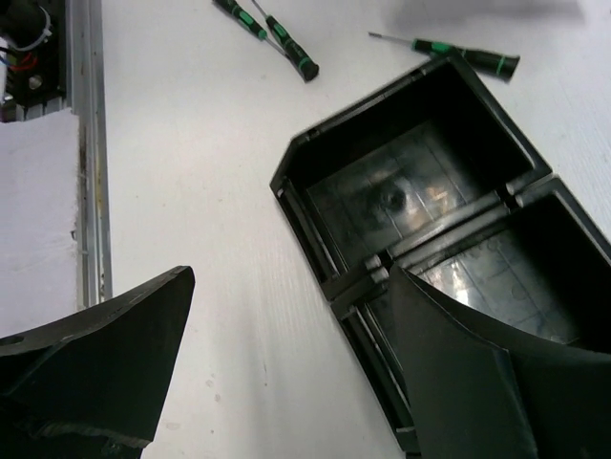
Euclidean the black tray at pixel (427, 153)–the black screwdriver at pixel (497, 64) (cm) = 10.1
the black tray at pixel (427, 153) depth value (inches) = 13.5
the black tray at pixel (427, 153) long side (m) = 0.182
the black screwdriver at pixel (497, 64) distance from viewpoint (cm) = 33.6
